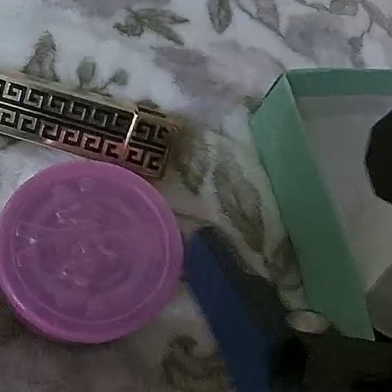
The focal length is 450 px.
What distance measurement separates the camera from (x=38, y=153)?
0.477 feet

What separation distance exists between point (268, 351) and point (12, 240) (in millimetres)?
67

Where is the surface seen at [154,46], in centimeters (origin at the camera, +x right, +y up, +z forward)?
(-1.7, 6.5, 18.7)

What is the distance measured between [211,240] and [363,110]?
13.5cm

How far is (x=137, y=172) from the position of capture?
0.489 ft

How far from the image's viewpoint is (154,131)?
0.146m

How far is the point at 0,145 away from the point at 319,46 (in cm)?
17.6

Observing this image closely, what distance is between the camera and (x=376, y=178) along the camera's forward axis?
0.092 m

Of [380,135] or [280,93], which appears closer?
[380,135]

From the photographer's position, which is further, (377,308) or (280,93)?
(280,93)

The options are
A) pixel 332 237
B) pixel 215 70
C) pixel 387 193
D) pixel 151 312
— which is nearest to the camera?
pixel 387 193

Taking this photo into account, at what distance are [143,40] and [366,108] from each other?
116 mm

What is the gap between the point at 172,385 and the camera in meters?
0.130

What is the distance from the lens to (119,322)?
0.110m

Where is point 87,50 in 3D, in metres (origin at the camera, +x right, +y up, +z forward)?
(-0.043, 0.060, 0.172)

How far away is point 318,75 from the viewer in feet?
0.576

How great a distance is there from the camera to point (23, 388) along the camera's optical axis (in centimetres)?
11.3
